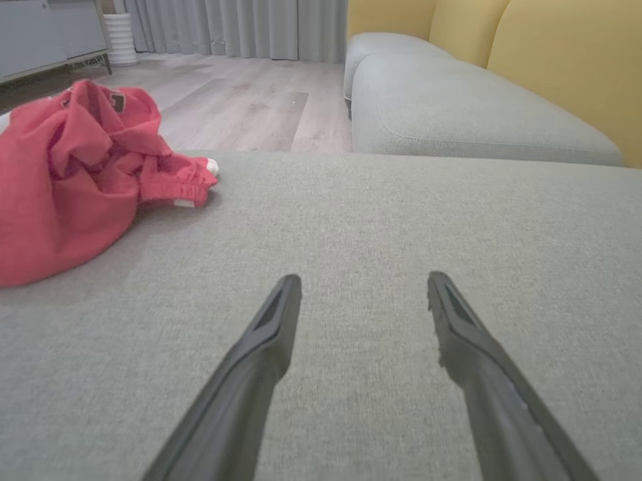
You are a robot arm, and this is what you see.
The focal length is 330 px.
what is distance between the surface at column 285, row 116 and the surface at column 237, row 221
Report lengths in inches. A rough figure will do.
approx. 68 in

what is distance between the surface at column 406, row 20 and the surface at column 144, row 83
Report lengths in inches. A rough figure will do.
approx. 78 in

what is distance between the surface at column 30, row 112 and the surface at column 409, row 327
Report lengths in inches. A rough figure will do.
approx. 12 in

Which is farther from the spot the photo was taken from, the surface at column 121, row 463 or the surface at column 285, row 116?
the surface at column 285, row 116

Depth estimate for the surface at column 144, row 83, please. Report lengths in inches. A rough figure will do.
approx. 97 in

Estimate the distance between the camera and the surface at column 409, row 327. Report lengths in inches. A rough figure will do.
approx. 8 in

